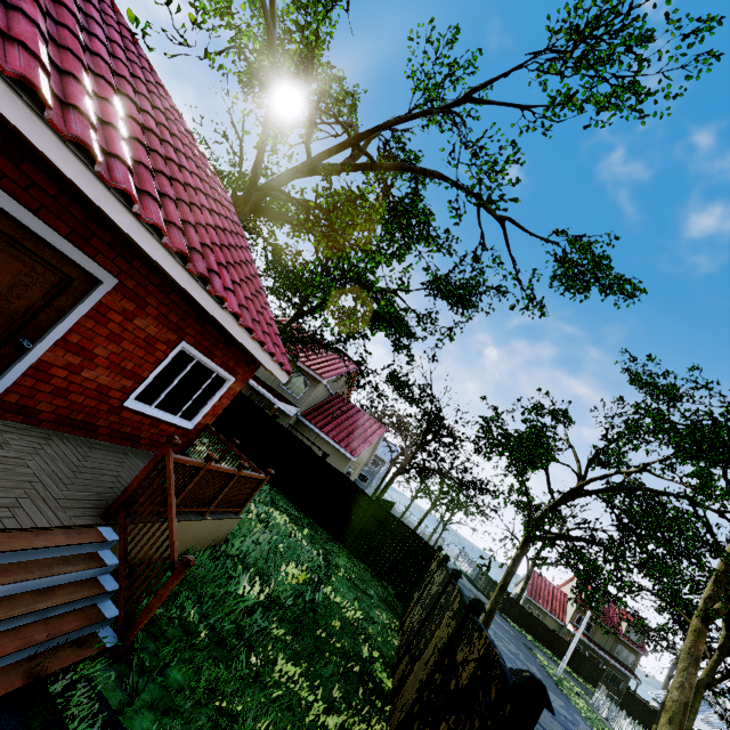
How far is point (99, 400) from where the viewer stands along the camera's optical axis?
5645mm

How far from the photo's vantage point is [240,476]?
6.64m

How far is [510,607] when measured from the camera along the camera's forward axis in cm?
4300

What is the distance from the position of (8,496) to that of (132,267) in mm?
2961

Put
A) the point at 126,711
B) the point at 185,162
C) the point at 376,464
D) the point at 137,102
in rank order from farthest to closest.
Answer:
the point at 376,464 → the point at 185,162 → the point at 137,102 → the point at 126,711

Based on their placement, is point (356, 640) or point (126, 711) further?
point (356, 640)

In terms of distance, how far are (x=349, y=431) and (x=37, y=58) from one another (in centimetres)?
2518

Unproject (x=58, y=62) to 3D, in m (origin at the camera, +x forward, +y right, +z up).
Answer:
(3.56, -2.99, 2.95)

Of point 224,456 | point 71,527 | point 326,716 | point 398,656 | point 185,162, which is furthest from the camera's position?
point 398,656

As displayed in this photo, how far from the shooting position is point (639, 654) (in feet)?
144

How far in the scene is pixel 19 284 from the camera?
160 inches

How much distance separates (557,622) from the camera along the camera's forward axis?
153 feet

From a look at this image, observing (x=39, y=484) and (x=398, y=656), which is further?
(x=398, y=656)

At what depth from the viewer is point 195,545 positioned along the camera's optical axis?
6469 millimetres

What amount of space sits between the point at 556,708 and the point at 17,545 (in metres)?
24.1

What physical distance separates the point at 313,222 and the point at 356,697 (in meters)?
14.7

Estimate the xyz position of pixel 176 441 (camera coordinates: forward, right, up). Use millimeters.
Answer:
(4457, -2305, -940)

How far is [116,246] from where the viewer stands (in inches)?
182

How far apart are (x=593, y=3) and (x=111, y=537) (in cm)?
1991

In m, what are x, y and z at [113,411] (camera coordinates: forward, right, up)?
(5.96, -4.11, -0.75)

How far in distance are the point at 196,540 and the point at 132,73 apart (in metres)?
7.94

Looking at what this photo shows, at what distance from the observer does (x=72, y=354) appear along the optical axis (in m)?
4.90

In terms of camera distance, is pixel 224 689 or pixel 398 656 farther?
pixel 398 656
